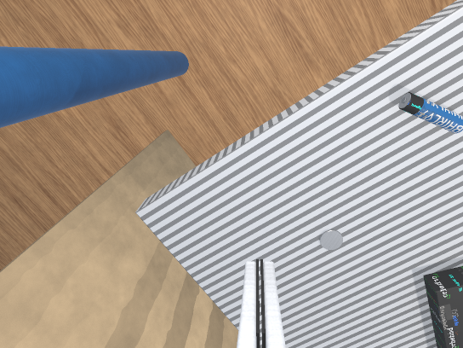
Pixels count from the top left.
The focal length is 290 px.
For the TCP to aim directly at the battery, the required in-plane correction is 13 cm to the right and 6 cm up.
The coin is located 15 cm from the end effector's fingertips.
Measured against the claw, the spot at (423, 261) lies right.
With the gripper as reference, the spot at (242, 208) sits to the left.
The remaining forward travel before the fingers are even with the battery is 11 cm.
